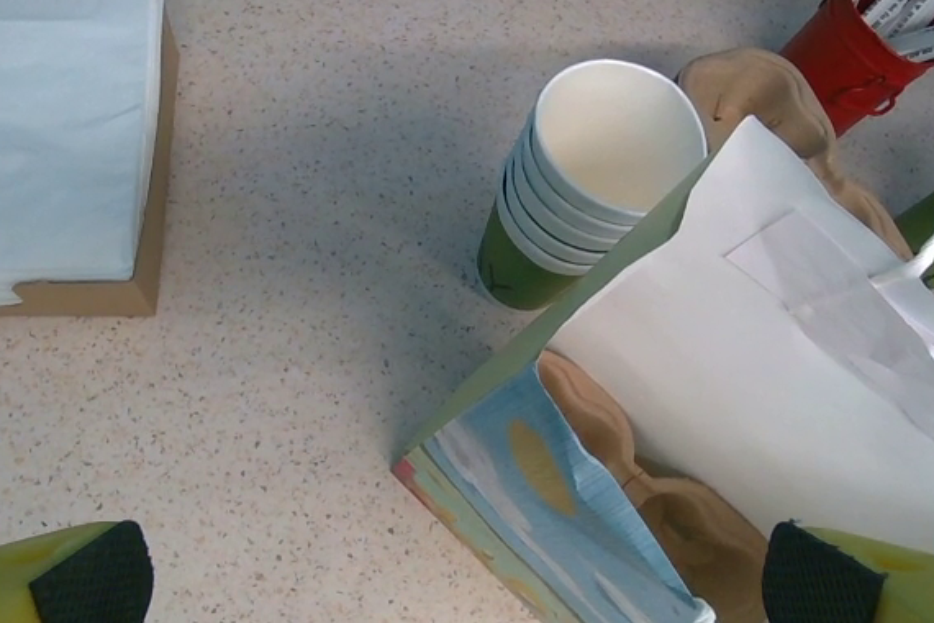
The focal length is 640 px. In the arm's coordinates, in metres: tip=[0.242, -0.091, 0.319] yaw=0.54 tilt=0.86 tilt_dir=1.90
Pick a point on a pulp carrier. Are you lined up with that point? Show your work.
Pulp carrier: at (661, 497)
Going straight down, the gripper lands at: (333, 562)
Gap right in the picture ≈ 0.182 m
Gap up in the picture ≈ 0.037 m
Picture right, in the arm's axes = (cos(yaw), sin(yaw)) = (cos(0.54), sin(0.54)) = (0.858, 0.514)
Picture up, in the arm's axes = (-sin(yaw), cos(yaw)) = (-0.514, 0.858)
Move = gap right × picture right + gap up × picture up = 0.182 × (0.858, 0.514) + 0.037 × (-0.514, 0.858) = (0.137, 0.125) m
Target = tip + move = (0.242, -0.091) + (0.137, 0.125) = (0.379, 0.034) m
Length of the move = √(0.137² + 0.125²) = 0.185 m
Lined up (within 0.02 m)? 0.185 ≥ 0.02, so no
